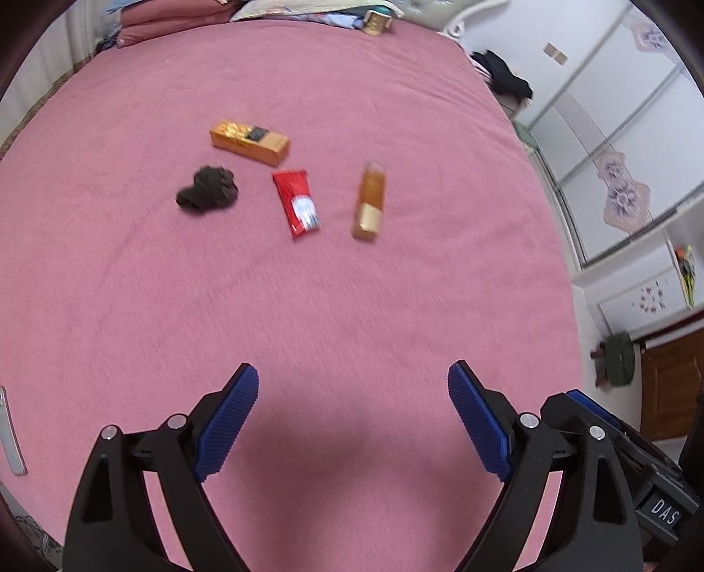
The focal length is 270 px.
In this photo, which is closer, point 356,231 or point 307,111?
point 356,231

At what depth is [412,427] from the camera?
0.277 m

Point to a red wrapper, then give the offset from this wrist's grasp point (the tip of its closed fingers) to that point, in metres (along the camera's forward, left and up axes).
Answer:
[297,203], offset (0.187, 0.068, 0.148)

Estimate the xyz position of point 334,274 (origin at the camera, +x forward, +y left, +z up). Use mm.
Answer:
(320, 21, 23)

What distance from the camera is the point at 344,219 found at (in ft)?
1.142

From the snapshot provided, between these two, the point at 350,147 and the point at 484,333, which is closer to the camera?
the point at 484,333

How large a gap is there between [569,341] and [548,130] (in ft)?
6.198

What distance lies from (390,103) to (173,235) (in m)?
0.507

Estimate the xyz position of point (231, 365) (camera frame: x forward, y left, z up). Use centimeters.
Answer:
(25.7, 12.7, -7.5)

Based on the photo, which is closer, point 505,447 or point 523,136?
point 505,447

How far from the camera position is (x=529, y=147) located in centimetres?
146.3

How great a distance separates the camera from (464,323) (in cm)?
33.8

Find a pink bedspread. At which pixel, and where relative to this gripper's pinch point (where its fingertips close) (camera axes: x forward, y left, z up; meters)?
(307, 286), offset (0.176, 0.051, 0.044)

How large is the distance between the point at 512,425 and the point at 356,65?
2.653 feet

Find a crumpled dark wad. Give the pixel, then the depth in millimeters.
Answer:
[207, 189], 284 millimeters

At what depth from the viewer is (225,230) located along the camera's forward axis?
0.305m

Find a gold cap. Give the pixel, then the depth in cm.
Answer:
(370,220), 33.3 cm

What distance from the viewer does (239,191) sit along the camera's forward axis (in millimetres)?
329

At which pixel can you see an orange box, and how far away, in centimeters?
(249, 142), 32.0 centimeters

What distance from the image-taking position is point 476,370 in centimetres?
32.0

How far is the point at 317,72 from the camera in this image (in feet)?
1.581

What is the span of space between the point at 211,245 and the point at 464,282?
0.338m
